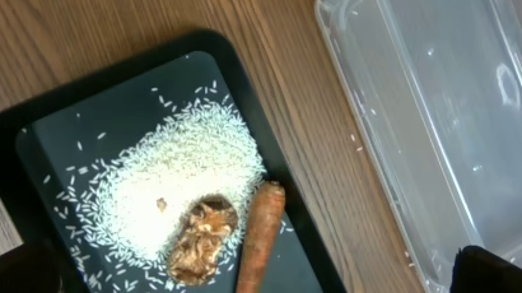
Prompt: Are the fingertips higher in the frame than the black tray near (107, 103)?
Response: no

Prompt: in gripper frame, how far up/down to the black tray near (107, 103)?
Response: down 0.061 m

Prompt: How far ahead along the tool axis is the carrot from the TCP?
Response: 0.193 m

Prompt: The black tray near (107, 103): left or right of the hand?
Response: left

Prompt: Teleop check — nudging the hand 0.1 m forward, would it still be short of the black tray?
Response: yes

